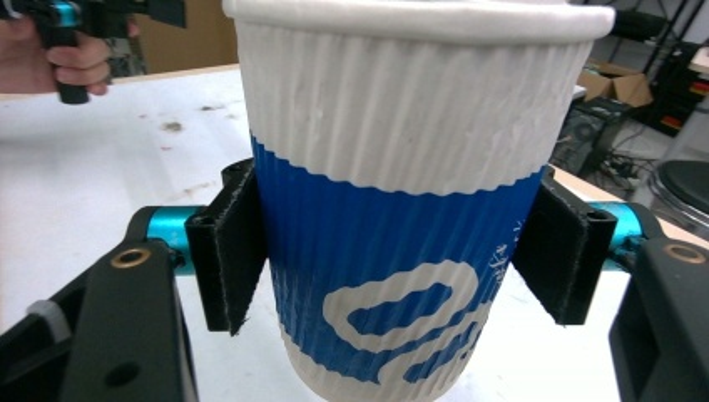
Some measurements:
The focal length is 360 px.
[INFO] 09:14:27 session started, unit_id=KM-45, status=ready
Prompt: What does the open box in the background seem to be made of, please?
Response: Brown cardboard

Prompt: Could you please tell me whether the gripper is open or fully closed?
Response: The gripper is partly open, with its padded jaws on either side of a cup.

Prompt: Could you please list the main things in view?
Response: Ribbed cup, gripper, white table, hand, cardboard box, cables

Prompt: Camera-to-pixel 644,149 range? Measure in inches. Tell me briefly.
Response: About 80.9 inches from the camera.

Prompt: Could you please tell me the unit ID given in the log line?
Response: The unit ID in the log line is KM-45.

Prompt: Determine the distance from the cup @ 402,208 to pixel 298,193. Measure in inches. Tell me briefly.
Response: I'd say 0.8 inches.

